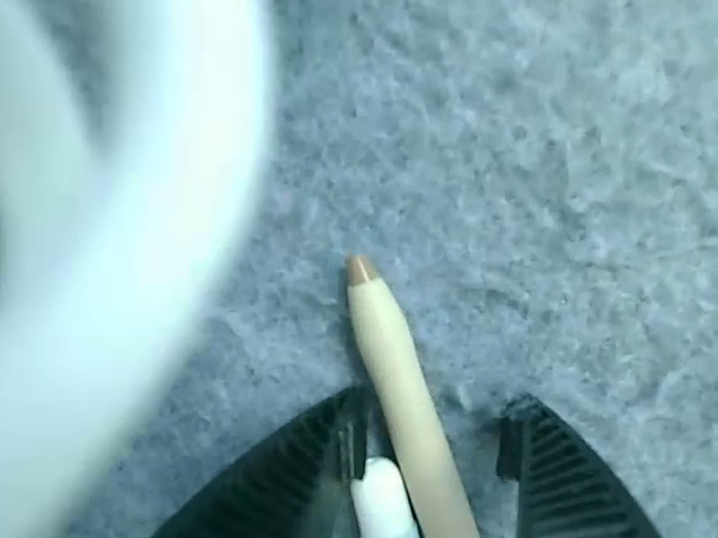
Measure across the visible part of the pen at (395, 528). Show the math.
Physical span ~ 1.2 cm
Endpoints: (361, 537), (416, 523)
Span in pixels = sqrt((416 - 361)**2 + (537 - 523)**2) = 57 px
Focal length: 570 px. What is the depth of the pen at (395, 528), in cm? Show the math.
Depth = focal length * physical span / span in pixels = 570 * 1.2 / 57 = 12.0 cm
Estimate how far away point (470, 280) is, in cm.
11.9
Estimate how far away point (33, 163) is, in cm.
11.9
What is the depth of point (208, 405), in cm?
12.4
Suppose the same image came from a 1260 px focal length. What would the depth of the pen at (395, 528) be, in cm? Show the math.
Depth = focal length * physical span / span in pixels = 1260 * 1.2 / 57 = 26.5 cm
